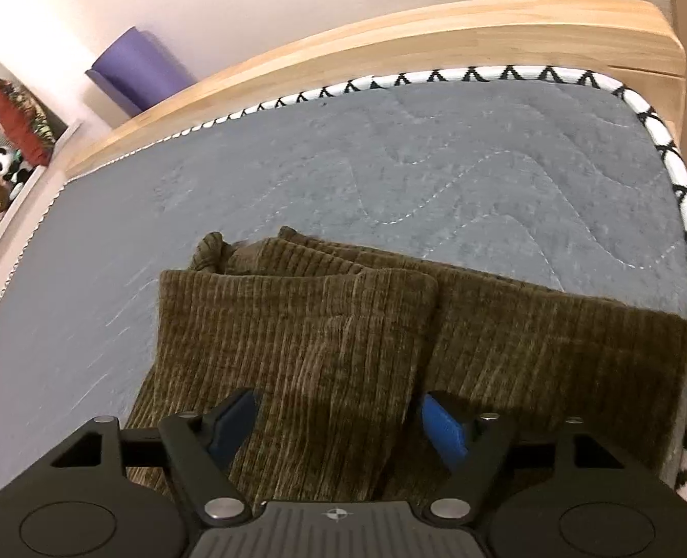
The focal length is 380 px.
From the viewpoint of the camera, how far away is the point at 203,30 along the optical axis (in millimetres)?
820

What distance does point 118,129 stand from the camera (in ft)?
2.329

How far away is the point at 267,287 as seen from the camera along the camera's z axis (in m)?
0.178

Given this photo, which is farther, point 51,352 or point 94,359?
point 51,352

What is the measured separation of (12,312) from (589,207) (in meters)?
1.088

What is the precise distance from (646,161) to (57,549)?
0.272 metres

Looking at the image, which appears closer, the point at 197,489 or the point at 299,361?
the point at 197,489

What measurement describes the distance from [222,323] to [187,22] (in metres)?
1.012

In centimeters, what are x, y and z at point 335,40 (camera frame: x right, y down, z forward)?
(-0.8, -24.5, 34.0)

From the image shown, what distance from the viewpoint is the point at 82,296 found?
41.2cm

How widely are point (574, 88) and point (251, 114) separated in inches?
13.60

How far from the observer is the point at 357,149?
275 mm

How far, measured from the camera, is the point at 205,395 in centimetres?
18.1

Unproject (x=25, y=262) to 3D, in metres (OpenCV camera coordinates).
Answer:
(-0.943, -0.074, 0.857)

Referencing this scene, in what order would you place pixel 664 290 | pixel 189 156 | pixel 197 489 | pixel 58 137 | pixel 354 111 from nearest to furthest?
pixel 197 489
pixel 664 290
pixel 354 111
pixel 189 156
pixel 58 137

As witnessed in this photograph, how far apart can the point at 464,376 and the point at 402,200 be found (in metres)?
0.121

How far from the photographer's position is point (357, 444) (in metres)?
0.139

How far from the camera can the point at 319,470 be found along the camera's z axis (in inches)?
5.51

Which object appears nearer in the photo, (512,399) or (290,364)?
(512,399)

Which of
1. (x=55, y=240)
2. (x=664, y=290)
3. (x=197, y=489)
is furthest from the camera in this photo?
(x=55, y=240)

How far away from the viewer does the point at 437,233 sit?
0.198 metres

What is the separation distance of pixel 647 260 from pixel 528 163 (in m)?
0.088

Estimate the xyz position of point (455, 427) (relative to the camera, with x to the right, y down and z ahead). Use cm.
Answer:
(3.0, 3.9, 9.4)
